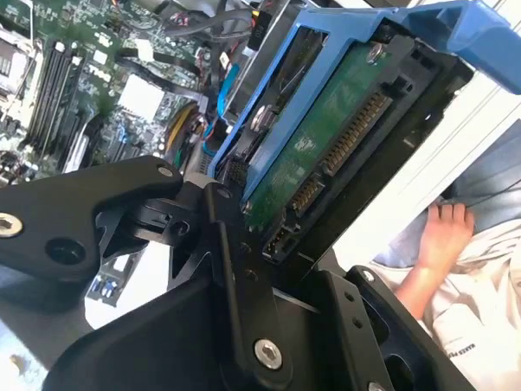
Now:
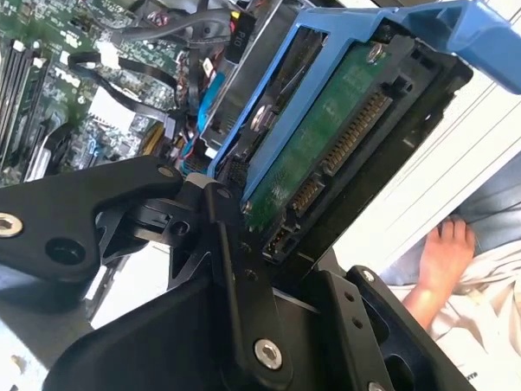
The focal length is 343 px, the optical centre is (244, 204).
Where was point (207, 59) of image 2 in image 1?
[223, 53]
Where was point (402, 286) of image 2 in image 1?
[405, 268]
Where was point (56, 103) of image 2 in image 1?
[89, 96]
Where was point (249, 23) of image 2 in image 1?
[266, 19]
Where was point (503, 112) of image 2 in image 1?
[488, 95]
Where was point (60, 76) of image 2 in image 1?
[93, 72]
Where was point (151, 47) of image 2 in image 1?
[173, 44]
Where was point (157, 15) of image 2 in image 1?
[179, 16]
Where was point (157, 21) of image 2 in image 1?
[178, 21]
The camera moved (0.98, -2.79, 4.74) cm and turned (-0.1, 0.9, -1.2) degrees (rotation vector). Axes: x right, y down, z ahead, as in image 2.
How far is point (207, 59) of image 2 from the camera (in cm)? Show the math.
Same point in image 1: (223, 53)
Lens distortion: small
With the camera's turn undone = (223, 53) rotated by (0.1, -0.9, 1.2) degrees = (221, 52)
Shift in x = 221 − 207 = 14 px
Pixels from centre = 221 − 244 = -23 px
Depth = (focal length × move right − pixels from centre × move ahead) / shift = (343 × 0.98 − (-23) × 4.74) / 14 = (336.14 − (-109.02)) / 14 = 445.16 / 14 = 31.8 cm
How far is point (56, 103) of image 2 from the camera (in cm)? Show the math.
Same point in image 1: (89, 96)
Lens distortion: small
With the camera's turn undone = (89, 96) rotated by (0.1, -0.9, 1.2) degrees = (85, 91)
Shift in x = 85 − 56 = 29 px
Pixels from centre = 85 − 244 = -159 px
Depth = (focal length × move right − pixels from centre × move ahead) / shift = (343 × 0.98 − (-159) × 4.74) / 29 = (336.14 − (-753.66)) / 29 = 1089.8 / 29 = 37.6 cm
